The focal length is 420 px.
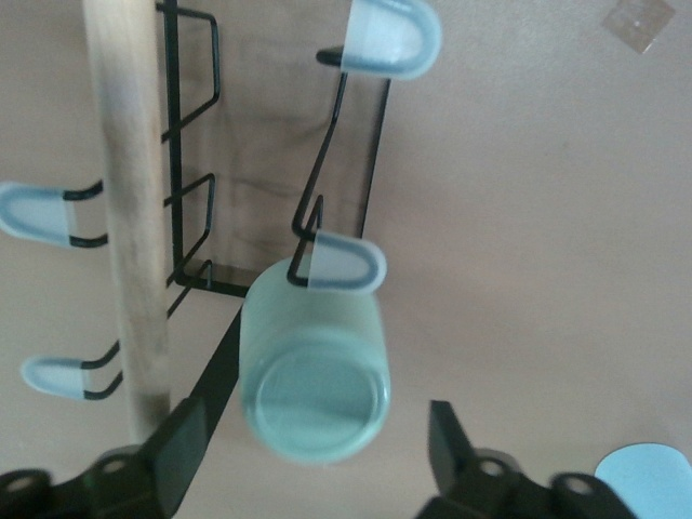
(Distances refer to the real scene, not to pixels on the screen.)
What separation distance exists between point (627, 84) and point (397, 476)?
0.364 meters

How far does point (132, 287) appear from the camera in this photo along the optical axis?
11.0cm

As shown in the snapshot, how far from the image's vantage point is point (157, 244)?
10.7 centimetres

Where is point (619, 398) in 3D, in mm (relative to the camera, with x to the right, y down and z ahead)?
(219, 111, 335)

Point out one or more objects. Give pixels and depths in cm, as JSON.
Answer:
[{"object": "small pale green cup", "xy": [315, 368], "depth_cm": 14.0}]

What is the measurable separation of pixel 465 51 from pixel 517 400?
269 millimetres

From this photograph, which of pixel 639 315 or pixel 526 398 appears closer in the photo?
pixel 639 315

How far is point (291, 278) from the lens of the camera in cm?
13.8

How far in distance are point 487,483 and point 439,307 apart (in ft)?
0.698

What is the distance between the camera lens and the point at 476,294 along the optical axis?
30.4 centimetres

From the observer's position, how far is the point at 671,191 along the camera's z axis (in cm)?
26.0

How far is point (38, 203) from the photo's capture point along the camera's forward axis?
0.130 m

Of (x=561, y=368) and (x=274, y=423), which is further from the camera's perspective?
(x=561, y=368)

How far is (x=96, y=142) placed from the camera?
275 millimetres

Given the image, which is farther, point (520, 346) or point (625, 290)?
point (520, 346)

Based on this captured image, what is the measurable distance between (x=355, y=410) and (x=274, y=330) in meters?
0.040

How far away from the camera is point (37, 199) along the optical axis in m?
0.130

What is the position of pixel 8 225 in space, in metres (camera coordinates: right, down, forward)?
(-0.109, -0.011, 0.132)
